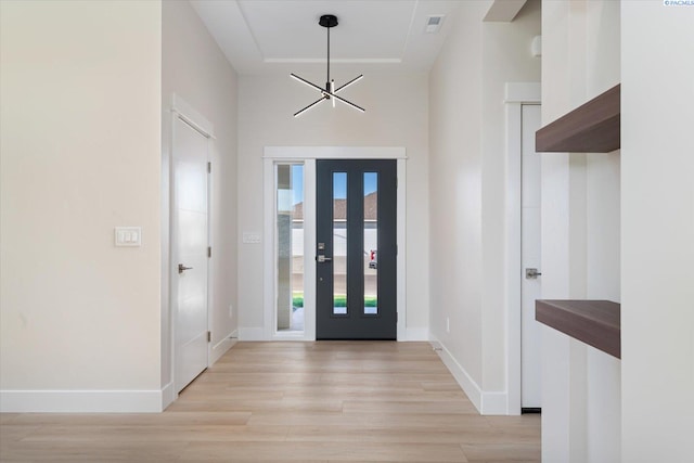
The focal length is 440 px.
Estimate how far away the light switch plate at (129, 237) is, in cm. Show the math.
Edges: (114, 236), (141, 236)
Physical size ≈ 17.9 cm
Size in pixels = 141 - 114 = 27 px
Depth = focal length * physical size / size in pixels = 440 * 17.9 / 27 = 291.7 cm
